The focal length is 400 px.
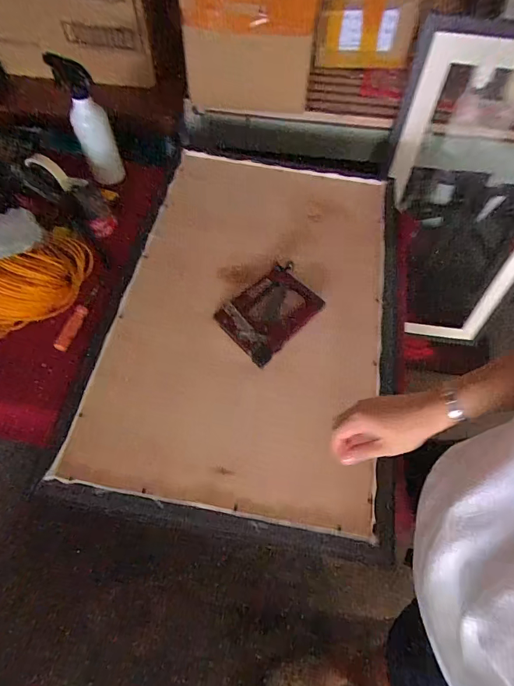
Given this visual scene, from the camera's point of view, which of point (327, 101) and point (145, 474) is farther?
point (327, 101)

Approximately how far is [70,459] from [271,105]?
3.422 ft

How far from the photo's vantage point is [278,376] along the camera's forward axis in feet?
2.160

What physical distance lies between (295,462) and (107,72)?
1.046 metres

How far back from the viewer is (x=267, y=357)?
660mm

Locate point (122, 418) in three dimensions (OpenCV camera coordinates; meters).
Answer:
(-0.212, 0.119, 0.624)

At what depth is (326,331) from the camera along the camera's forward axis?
0.689 meters

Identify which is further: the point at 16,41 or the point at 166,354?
the point at 16,41

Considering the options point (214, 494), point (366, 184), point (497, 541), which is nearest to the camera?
point (497, 541)

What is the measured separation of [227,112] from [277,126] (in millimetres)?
133

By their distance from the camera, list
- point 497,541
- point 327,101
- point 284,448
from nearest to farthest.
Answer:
point 497,541
point 284,448
point 327,101

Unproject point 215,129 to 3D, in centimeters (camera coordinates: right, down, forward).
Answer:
(-11.3, -58.9, 109.1)

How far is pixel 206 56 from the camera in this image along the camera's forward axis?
94.4 cm

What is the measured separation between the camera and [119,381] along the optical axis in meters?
0.653

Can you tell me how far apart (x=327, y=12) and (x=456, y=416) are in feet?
3.421

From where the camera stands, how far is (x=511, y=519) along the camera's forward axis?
33.7cm

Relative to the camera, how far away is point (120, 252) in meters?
0.786

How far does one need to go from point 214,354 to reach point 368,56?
959 mm

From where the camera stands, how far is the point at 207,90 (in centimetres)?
107.3

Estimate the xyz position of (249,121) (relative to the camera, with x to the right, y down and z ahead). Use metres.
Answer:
(-0.020, -0.573, 1.024)

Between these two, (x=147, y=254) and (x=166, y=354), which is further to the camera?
(x=147, y=254)

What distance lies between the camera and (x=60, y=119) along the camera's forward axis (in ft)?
3.416

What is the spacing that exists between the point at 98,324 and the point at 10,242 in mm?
184
